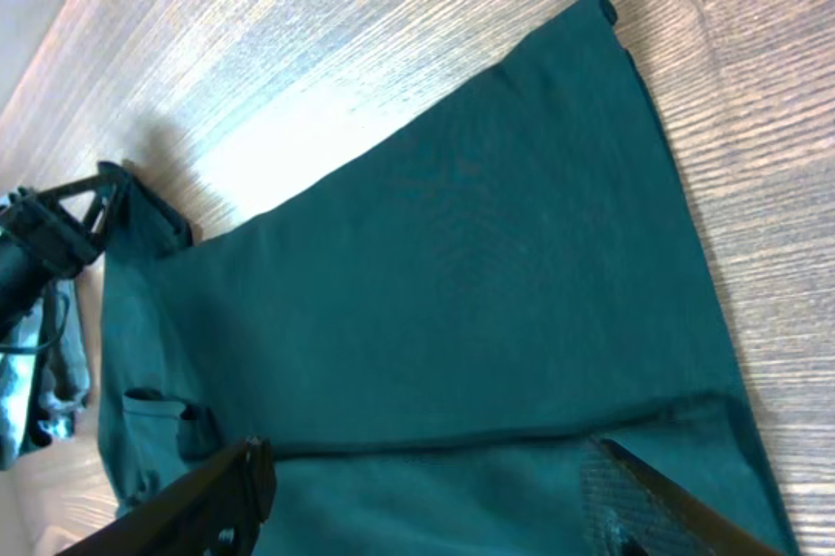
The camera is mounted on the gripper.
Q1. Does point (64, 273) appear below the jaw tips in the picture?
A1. no

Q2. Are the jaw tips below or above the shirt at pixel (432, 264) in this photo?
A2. below

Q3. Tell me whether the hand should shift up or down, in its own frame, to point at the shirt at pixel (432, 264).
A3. down

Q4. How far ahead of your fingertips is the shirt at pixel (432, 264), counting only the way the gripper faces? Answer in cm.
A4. 18.7

